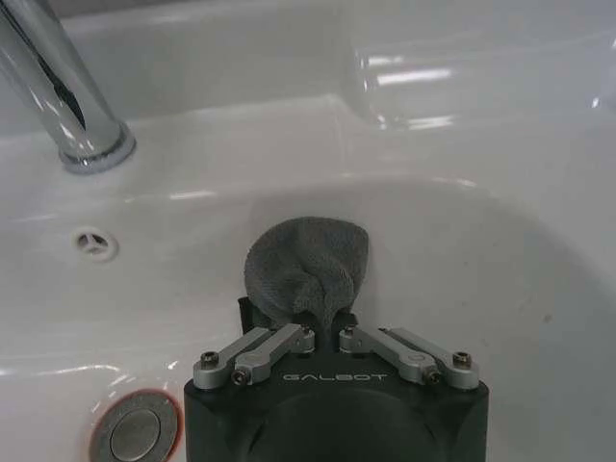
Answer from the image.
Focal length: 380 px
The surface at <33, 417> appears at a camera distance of 275 mm.
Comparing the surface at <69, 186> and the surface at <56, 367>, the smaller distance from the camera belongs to the surface at <69, 186>.
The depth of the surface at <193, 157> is 260 mm.
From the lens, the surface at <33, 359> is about 286 mm away.
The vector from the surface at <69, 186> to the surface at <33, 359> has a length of 144 mm.
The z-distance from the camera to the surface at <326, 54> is 270 mm.
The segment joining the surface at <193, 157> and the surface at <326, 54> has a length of 121 mm.
